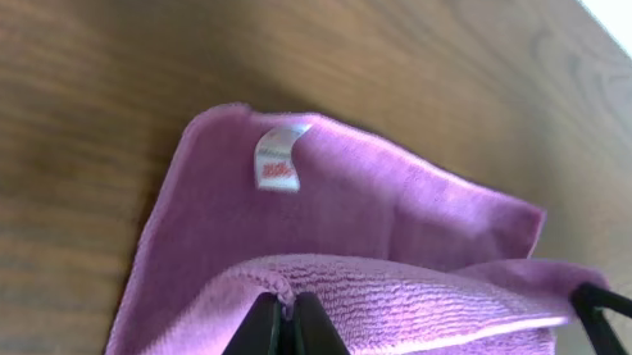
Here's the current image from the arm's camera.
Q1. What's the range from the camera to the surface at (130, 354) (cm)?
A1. 15.1 cm

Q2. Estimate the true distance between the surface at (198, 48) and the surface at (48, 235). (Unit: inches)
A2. 3.7 in

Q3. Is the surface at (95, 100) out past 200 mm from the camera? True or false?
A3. false

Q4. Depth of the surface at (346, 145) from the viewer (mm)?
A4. 219 mm

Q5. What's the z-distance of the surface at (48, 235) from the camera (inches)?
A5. 5.3 in

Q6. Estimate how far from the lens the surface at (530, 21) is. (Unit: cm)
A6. 38.6 cm

